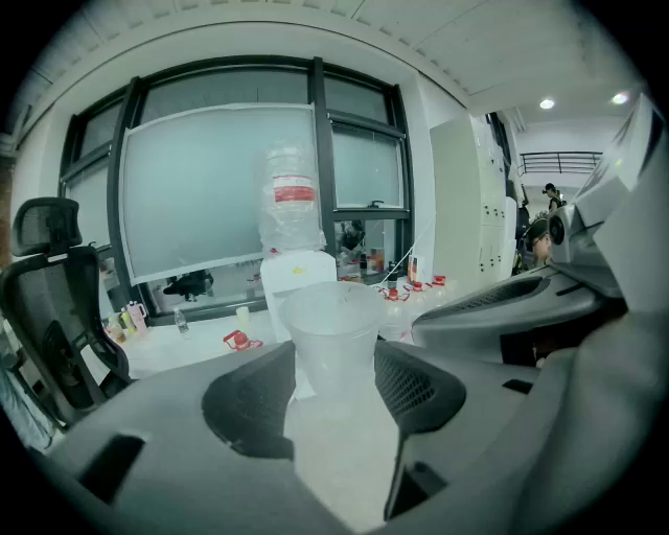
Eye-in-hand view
Input: Distance from the spot at pixel (x=221, y=365) to the spot at pixel (x=306, y=349)? (Unit: cm)
Output: 5.3
Input: Depth to the spot at pixel (x=419, y=208), please. (Unit: cm)
Output: 138.8
Input: What's the length of the vector from the spot at pixel (x=354, y=252) to the spot at pixel (x=208, y=245)? (Unit: cm)
Output: 134.8
Input: Distance of the spot at pixel (x=208, y=245) from the lens? (Unit: cm)
Output: 92.4
Input: Is the camera closer to the spot at pixel (x=366, y=122) than to the spot at pixel (x=306, y=349)? Yes or no?
Output: no
Input: Estimate the distance from the camera to the spot at pixel (x=354, y=252). (Unit: cm)
Output: 170.6
Input: Compute the depth of the spot at pixel (x=394, y=144) in camera coordinates. (Unit: cm)
Output: 131.3
Input: dist the spot at pixel (x=419, y=208) to the spot at pixel (x=366, y=122)? (Unit: cm)
Output: 93.2
